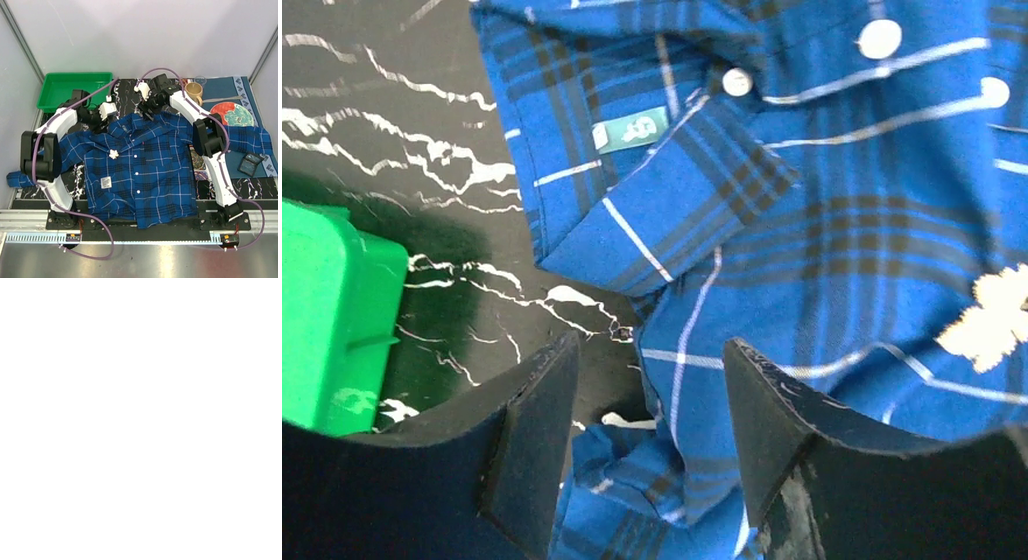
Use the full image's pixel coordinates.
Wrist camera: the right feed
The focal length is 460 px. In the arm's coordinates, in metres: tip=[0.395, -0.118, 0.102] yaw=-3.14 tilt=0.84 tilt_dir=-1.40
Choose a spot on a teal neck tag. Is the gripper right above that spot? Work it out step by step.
Teal neck tag: pixel (633, 129)
Going straight down, the gripper lands at: (671, 325)
Error right in the image ≈ -0.024 m
Error up in the image ≈ 0.091 m
Image right, in the arm's axes = (cos(yaw), sin(yaw)) = (cos(-3.14), sin(-3.14)) = (-1.000, -0.002)
Image up, in the arm's axes = (-sin(yaw), cos(yaw)) = (0.002, -1.000)
Move = error right × image right + error up × image up = -0.024 × (-1.000, -0.002) + 0.091 × (0.002, -1.000) = (0.024, -0.091) m
Goal = tip + move = (0.395, -0.118) + (0.024, -0.091) = (0.419, -0.209) m
Length of the move = √(0.024² + (-0.091)²) = 0.094 m
Lined up (within 0.02 m)? 0.094 ≥ 0.02, so no
